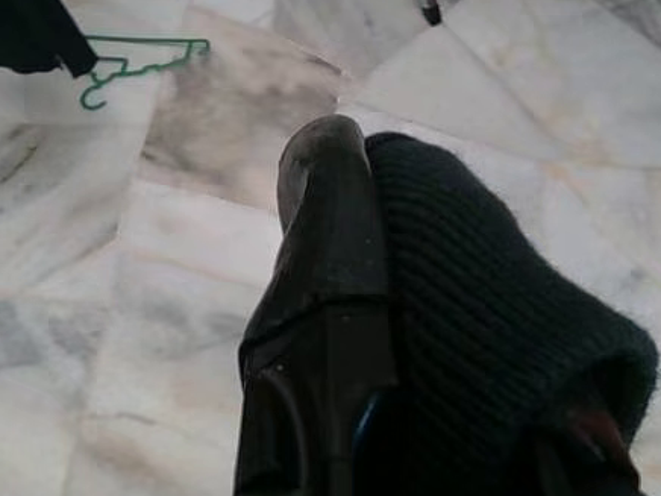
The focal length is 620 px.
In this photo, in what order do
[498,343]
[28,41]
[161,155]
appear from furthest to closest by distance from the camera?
1. [161,155]
2. [28,41]
3. [498,343]

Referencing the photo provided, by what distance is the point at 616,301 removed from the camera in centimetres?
84.5

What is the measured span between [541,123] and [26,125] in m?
0.824

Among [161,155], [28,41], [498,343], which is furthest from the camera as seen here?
[161,155]

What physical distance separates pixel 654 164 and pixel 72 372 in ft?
2.882

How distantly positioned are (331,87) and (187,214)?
307 mm

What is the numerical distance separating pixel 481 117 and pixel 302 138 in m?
0.897

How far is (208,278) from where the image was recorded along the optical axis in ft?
2.811

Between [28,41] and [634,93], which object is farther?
[634,93]

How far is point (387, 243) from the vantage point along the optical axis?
0.069 metres

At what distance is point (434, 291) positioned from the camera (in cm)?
6.5

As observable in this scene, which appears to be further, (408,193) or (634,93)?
(634,93)

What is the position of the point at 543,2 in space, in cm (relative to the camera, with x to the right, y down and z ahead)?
(35.6, -41.2, 101.0)

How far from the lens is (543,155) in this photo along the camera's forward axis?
91.6cm

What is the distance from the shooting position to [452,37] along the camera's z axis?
3.246ft

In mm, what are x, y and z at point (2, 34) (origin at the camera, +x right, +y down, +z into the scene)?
(-432, -281, 753)

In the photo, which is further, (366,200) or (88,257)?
(88,257)

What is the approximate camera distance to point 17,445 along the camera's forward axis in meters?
0.782

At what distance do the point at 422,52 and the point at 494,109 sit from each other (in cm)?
15.3

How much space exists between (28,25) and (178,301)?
41.6 centimetres

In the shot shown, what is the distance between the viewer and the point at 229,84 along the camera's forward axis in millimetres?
974

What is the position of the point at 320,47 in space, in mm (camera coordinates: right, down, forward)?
(-16, -334, 992)

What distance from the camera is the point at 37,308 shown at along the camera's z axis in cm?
84.8
